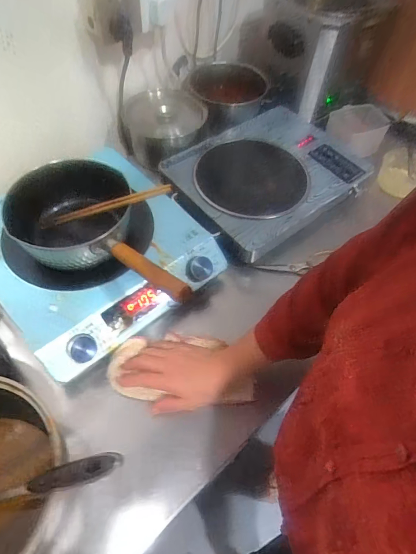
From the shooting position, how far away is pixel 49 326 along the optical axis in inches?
21.47

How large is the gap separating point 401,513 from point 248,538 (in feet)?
3.47

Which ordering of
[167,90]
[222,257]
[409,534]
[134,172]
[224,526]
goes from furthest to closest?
1. [224,526]
2. [167,90]
3. [134,172]
4. [222,257]
5. [409,534]

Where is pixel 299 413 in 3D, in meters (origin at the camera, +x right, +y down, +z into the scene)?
(0.087, 0.131, 0.361)

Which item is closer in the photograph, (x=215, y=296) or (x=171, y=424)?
(x=171, y=424)

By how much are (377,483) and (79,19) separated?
0.78 meters

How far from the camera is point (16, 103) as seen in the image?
705mm

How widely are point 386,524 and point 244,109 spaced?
0.75 meters

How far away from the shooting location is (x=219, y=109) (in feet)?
2.55

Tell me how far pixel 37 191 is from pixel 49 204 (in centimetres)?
2.9

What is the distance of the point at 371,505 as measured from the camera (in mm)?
249

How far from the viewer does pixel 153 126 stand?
2.467 feet

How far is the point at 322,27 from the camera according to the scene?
0.74 metres

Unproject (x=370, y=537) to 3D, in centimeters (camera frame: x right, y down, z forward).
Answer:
(10.4, 16.7, 24.2)

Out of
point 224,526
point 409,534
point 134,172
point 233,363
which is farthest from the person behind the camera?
point 224,526

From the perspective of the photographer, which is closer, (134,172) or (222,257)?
(222,257)

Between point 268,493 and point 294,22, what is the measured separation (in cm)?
125.0

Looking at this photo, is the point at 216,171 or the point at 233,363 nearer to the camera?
the point at 233,363

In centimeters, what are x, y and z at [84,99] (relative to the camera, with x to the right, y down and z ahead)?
(-24.7, -35.5, 75.3)

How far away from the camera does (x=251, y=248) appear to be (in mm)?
647

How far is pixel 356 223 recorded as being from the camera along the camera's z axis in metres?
0.81

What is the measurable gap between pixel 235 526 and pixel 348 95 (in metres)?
1.20

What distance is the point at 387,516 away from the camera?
0.24m
